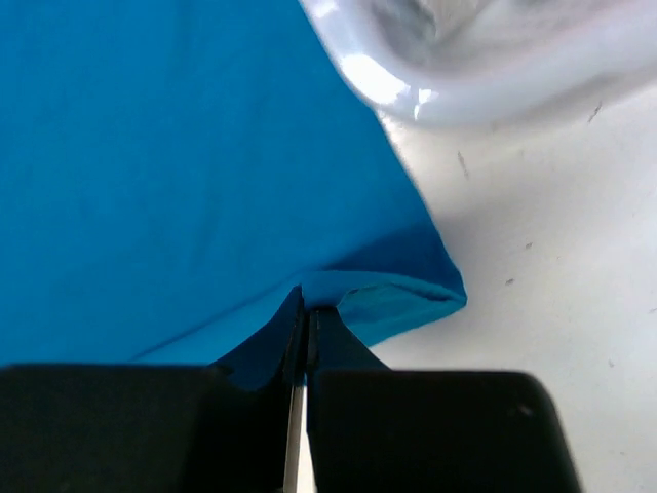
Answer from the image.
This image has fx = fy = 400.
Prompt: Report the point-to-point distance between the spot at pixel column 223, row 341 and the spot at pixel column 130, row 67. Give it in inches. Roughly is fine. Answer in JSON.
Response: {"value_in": 7}

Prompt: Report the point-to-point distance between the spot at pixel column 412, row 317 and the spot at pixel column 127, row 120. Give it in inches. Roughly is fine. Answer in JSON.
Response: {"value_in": 8}

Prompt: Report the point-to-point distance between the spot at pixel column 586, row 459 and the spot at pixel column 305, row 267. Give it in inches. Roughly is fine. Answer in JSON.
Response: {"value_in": 8}

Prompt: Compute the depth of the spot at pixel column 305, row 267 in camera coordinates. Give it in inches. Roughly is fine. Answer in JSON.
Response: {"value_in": 9}

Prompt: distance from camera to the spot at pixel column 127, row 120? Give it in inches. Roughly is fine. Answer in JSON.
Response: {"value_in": 9}

